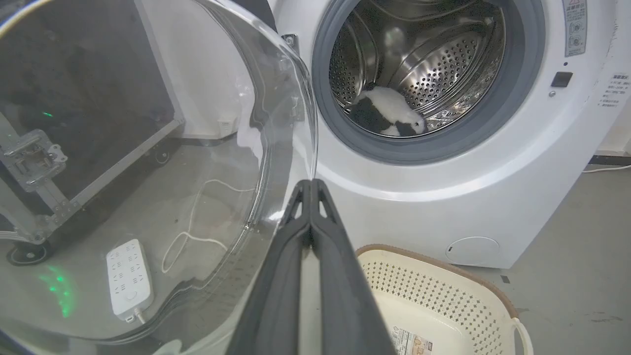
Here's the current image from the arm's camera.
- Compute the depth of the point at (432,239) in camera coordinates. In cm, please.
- Around 55.6 centimetres
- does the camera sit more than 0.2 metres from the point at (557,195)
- Yes
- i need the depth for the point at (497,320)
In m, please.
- Around 0.410 metres
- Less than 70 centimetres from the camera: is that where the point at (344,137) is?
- Yes
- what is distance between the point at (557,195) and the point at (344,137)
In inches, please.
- Around 16.2 inches
